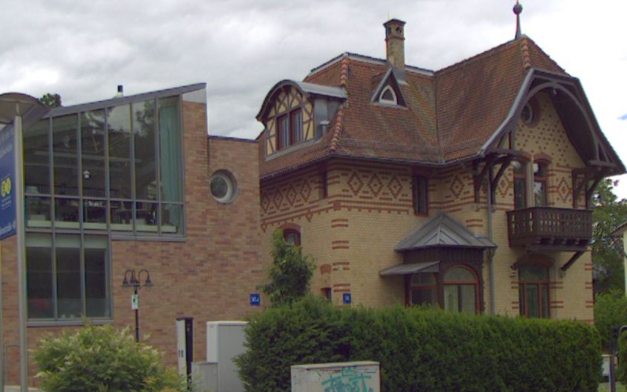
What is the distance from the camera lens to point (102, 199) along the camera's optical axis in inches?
766

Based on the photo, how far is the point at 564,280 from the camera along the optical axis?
90.6 ft

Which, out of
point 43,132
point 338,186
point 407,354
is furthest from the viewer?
point 338,186

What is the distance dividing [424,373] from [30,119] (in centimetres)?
616

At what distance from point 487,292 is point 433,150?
477 centimetres

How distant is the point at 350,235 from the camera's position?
2395cm

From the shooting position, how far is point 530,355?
40.6 ft

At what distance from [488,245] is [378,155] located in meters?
4.39

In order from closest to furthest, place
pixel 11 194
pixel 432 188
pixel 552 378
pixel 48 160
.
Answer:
pixel 11 194
pixel 552 378
pixel 48 160
pixel 432 188

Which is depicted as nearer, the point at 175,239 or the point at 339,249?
the point at 175,239

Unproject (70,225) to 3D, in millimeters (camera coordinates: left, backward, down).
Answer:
(6041, -18919, 672)

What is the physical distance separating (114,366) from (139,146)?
1556 cm

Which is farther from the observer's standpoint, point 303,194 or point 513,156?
point 513,156

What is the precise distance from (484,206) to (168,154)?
34.0 ft

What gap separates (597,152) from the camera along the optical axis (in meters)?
28.1

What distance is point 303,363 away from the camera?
9051 millimetres

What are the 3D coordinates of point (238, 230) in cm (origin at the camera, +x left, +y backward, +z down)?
(210, -2157, 90)

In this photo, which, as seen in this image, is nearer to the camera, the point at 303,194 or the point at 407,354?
the point at 407,354

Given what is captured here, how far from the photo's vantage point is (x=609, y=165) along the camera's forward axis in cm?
2826

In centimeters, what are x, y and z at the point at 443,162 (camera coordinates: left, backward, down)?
(-398, -2521, -94)

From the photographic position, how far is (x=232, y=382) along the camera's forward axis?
11.3 m

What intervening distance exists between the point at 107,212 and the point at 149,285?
2.08 meters

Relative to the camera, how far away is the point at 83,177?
2312 cm
